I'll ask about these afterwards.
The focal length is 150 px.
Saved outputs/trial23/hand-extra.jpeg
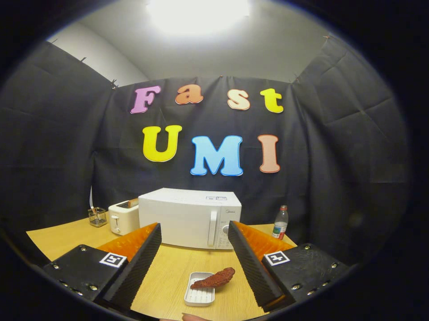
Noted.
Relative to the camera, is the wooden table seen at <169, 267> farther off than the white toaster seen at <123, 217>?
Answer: no
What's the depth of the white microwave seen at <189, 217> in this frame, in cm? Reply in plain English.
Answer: The camera is 47.2 cm from the white microwave seen at <189, 217>.
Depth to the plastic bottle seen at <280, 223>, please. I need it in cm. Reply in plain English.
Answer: Around 50.3 cm.
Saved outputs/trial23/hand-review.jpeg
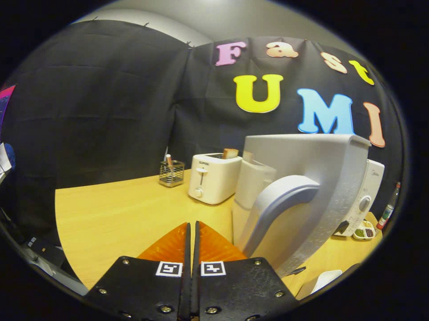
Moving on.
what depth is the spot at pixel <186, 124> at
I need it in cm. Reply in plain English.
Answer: Approximately 98.9 cm.
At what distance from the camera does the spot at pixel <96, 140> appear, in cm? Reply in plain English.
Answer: Its depth is about 65.9 cm.
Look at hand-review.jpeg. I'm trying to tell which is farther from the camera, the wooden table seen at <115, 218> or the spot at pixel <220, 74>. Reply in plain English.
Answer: That's the spot at pixel <220, 74>.
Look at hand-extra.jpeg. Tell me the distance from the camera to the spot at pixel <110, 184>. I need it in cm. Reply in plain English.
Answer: The spot at pixel <110, 184> sits about 91.7 cm away.
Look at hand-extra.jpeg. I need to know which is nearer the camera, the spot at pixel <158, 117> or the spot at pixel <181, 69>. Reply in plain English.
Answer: Going with the spot at pixel <158, 117>.
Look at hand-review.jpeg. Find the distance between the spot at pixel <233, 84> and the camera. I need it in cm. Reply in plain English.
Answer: Somewhere near 83.3 cm.
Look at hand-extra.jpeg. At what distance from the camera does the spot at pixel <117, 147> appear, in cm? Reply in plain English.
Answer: The depth is 96.9 cm.
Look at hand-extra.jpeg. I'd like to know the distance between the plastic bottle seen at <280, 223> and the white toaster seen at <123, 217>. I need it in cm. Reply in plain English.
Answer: I'd say 64.6 cm.
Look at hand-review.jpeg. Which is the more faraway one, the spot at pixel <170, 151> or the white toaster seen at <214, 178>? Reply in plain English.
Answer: The spot at pixel <170, 151> is the more distant one.
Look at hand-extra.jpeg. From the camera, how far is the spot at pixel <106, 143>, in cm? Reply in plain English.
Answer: 96.1 cm or so.
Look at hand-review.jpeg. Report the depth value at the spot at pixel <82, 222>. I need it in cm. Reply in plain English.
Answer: The depth is 21.9 cm.
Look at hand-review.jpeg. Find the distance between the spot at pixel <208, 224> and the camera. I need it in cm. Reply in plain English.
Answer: I'd estimate 32.9 cm.
